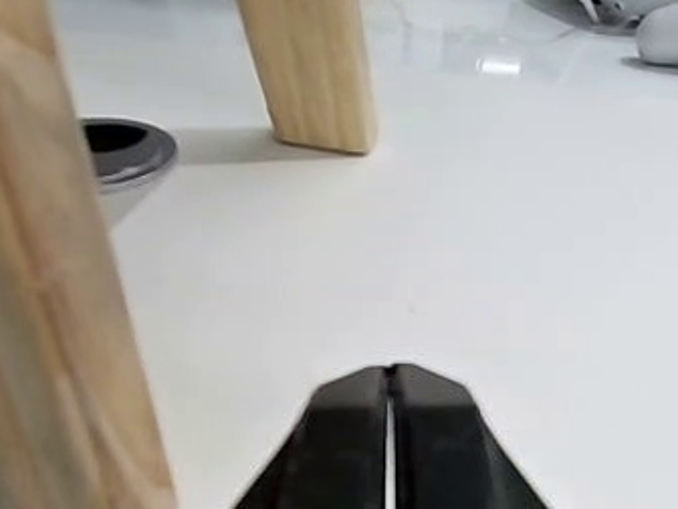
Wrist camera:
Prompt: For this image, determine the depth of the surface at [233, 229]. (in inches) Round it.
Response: I'd estimate 8 inches.

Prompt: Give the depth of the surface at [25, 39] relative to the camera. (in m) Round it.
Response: Maybe 0.07 meters.

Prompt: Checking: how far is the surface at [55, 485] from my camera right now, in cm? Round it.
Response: 9 centimeters, roughly.

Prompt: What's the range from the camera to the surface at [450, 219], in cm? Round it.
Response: Approximately 21 centimeters.

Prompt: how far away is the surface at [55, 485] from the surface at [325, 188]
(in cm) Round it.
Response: It's about 15 centimeters.

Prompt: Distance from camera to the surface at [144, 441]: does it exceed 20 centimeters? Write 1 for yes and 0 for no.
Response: 0

